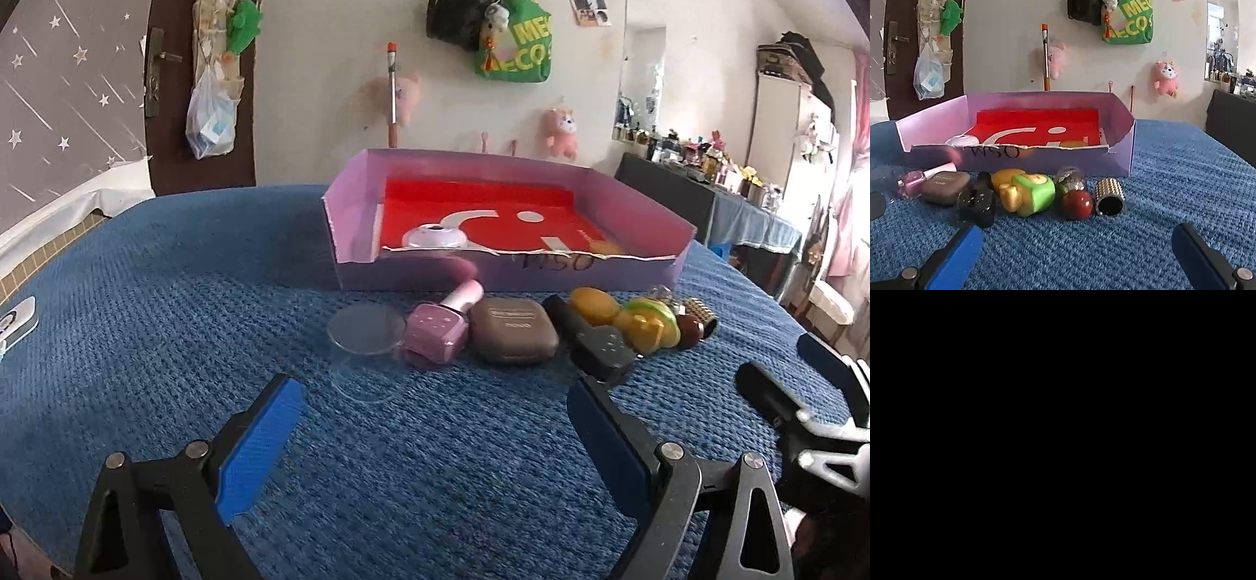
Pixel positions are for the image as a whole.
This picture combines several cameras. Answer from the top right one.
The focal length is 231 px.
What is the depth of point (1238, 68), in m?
1.331
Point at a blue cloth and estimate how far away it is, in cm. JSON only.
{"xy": [1150, 261], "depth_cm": 14.5}
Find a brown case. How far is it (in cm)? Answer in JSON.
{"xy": [945, 188], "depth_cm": 19.7}
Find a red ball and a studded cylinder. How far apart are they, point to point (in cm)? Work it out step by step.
Red ball: pixel (1078, 204), depth: about 18.3 cm
Studded cylinder: pixel (1110, 197), depth: about 18.8 cm
Offset in the image plane: about 2.8 cm
Depth offset = 18.8 - 18.3 = 0.5 cm
Straight-line distance = sqrt(offset in the image plane^2 + depth offset^2) = sqrt(2.8^2 + 0.5^2) = 2.8 cm
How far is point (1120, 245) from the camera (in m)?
0.161
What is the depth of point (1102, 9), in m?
1.124
